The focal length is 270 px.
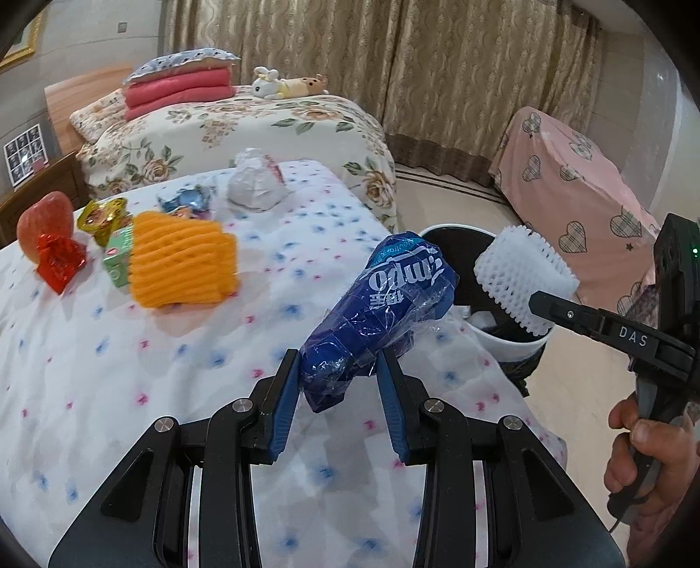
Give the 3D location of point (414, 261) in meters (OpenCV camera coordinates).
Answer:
(0.038, -0.013, 0.130)

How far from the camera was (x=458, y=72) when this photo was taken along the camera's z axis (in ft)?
4.391

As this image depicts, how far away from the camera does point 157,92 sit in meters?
0.807

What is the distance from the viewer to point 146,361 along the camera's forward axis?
0.142 metres

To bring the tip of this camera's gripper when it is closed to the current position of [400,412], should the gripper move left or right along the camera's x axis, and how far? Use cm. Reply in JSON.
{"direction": "right", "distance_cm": 1.9}

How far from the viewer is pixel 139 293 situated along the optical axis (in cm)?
14.7

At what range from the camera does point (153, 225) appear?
0.146 metres

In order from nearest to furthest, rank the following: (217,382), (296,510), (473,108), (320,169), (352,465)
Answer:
(296,510), (352,465), (217,382), (320,169), (473,108)

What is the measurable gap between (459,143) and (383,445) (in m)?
2.217

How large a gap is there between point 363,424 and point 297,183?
0.299 metres

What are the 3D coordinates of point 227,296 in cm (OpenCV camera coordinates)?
(-7.9, 0.7, 18.4)

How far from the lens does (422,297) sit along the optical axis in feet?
0.401

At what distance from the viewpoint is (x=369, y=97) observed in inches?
62.80

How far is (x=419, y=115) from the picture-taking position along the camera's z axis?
164.1 cm

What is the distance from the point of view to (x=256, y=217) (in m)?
0.266

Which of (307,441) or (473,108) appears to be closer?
(307,441)

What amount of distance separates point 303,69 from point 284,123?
3.963ft

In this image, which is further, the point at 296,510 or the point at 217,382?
the point at 217,382

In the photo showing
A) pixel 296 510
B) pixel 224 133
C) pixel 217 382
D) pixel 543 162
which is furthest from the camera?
pixel 543 162

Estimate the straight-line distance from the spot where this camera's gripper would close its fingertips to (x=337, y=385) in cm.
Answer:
2.3

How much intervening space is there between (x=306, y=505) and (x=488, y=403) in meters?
0.128

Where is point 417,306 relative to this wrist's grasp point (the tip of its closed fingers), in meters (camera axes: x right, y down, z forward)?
(0.037, -0.026, -0.010)

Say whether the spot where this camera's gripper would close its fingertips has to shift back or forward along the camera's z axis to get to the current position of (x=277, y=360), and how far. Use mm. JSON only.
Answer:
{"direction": "forward", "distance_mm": 28}

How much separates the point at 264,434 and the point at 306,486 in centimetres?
6.9

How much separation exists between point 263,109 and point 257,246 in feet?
2.970

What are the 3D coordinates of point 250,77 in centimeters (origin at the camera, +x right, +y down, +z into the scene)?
(-64.3, -154.6, 147.2)

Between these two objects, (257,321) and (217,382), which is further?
(257,321)
